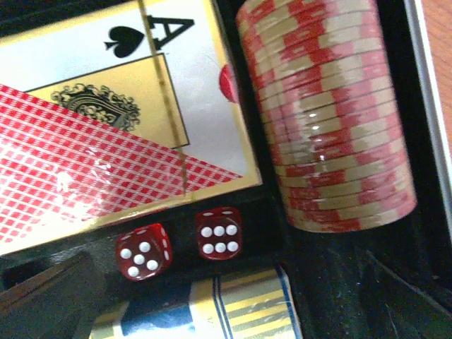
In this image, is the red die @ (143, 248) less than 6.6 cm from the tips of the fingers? yes
